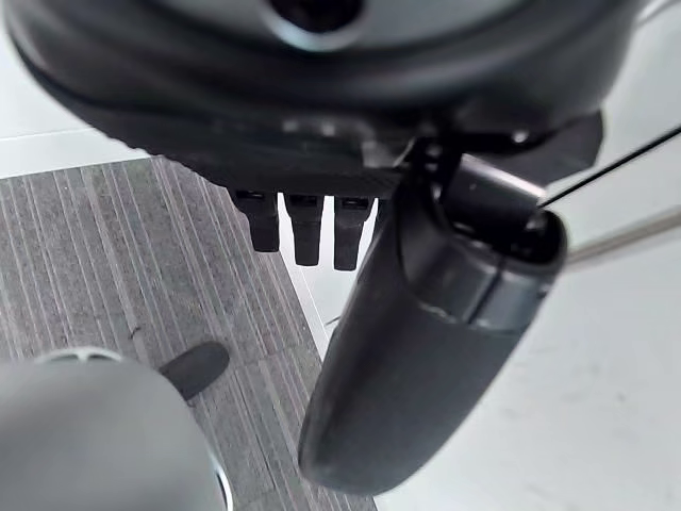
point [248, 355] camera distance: 60.6 cm
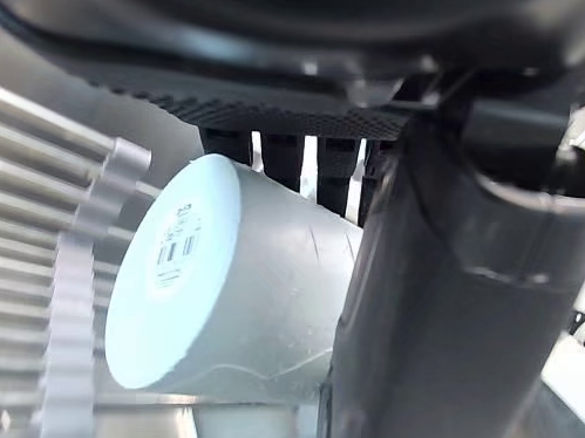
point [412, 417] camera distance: 6.1 cm
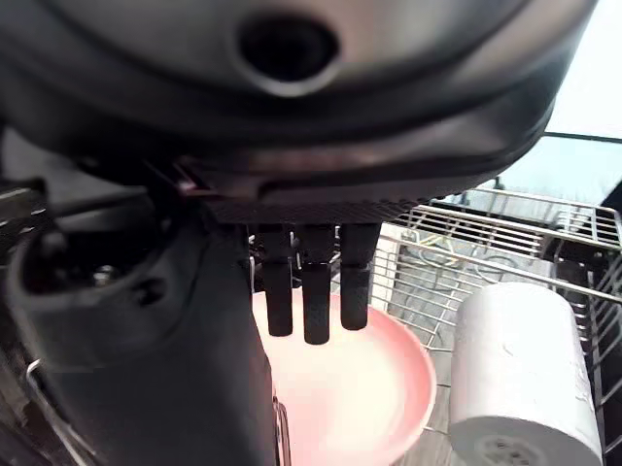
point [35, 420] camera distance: 17.9 cm
